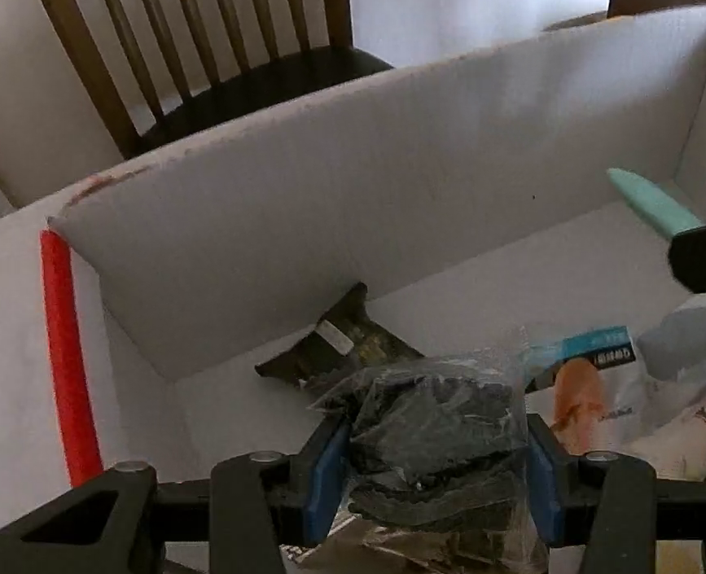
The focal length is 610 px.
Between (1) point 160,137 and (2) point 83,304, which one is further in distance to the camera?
(1) point 160,137

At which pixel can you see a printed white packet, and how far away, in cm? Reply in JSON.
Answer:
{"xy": [589, 391], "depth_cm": 21.9}

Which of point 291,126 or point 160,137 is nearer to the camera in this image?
point 291,126

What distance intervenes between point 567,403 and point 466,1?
3.414 feet

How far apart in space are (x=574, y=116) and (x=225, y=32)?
801 mm

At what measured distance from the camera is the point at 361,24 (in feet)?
3.388

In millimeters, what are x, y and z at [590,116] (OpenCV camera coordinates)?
(97, -71, 231)

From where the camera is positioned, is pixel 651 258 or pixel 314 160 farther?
pixel 651 258

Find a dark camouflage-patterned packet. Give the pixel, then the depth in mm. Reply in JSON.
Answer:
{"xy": [340, 346], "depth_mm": 226}

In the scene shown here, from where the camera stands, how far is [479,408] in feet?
0.435

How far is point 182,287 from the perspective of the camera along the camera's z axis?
220 millimetres

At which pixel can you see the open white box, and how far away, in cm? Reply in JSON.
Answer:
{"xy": [243, 227], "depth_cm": 21.1}

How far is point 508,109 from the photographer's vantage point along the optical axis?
21.5 centimetres

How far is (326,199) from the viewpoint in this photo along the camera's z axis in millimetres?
217

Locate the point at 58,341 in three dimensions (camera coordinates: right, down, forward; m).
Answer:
(-0.081, 0.015, 0.152)

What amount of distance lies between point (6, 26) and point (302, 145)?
2.844 feet

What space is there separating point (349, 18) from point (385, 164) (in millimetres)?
824

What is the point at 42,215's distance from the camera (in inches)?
13.43

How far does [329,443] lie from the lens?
12.4cm

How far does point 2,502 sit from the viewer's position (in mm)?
240
